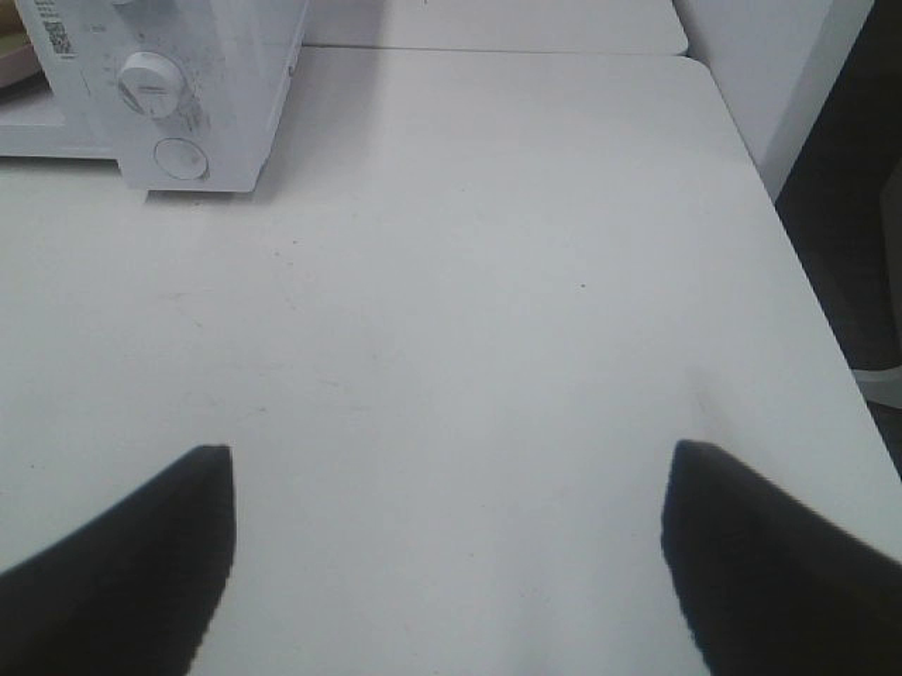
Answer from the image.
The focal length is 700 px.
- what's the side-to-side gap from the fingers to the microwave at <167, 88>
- My estimate is 16.8 centimetres left.
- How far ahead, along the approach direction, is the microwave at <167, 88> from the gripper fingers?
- 36.0 centimetres ahead.
